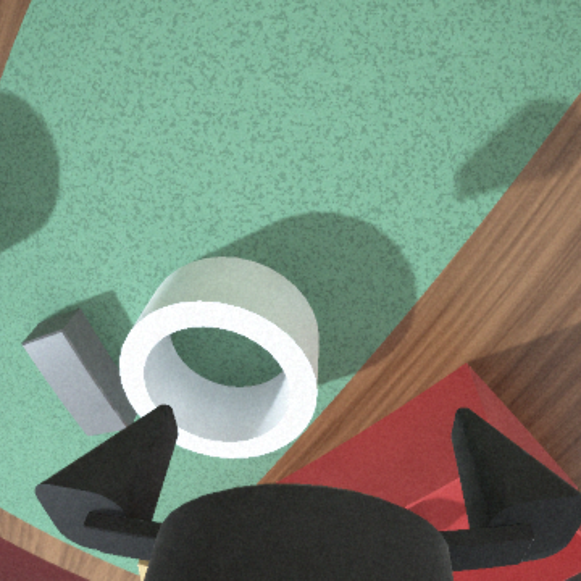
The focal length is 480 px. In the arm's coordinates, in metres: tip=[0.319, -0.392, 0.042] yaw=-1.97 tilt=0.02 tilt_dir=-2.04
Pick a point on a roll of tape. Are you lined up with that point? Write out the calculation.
Roll of tape: at (204, 401)
Where the gripper would land: (318, 281)
Error right in the picture ~ -0.069 m
Error up in the picture ~ -0.069 m
Picture right, in the arm's axes = (cos(yaw), sin(yaw)) = (cos(-1.97), sin(-1.97)) = (-0.389, -0.921)
Picture up, in the arm's axes = (-sin(yaw), cos(yaw)) = (0.921, -0.389)
Move = error right * picture right + error up * picture up = -0.069 * (-0.389, -0.921) + (-0.069) * (0.921, -0.389) = (-0.037, 0.090) m
Target = tip + move = (0.319, -0.392) + (-0.037, 0.090) = (0.282, -0.302) m
Distance to move = sqrt((-0.037)**2 + 0.090**2) = 0.097 m
Lined up (within 0.02 m)? 0.097 >= 0.02, so no
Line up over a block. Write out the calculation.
Block: at (81, 373)
Where the gripper would land: (318, 281)
Error right in the picture ~ -0.143 m
Error up in the picture ~ -0.046 m
Picture right, in the arm's axes = (cos(yaw), sin(yaw)) = (cos(-1.97), sin(-1.97)) = (-0.389, -0.921)
Picture up, in the arm's axes = (-sin(yaw), cos(yaw)) = (0.921, -0.389)
Move = error right * picture right + error up * picture up = -0.143 * (-0.389, -0.921) + (-0.046) * (0.921, -0.389) = (0.013, 0.150) m
Target = tip + move = (0.319, -0.392) + (0.013, 0.150) = (0.332, -0.242) m
Distance to move = sqrt(0.013**2 + 0.150**2) = 0.151 m
Lined up to begin with (within 0.02 m)? 0.151 >= 0.02, so no
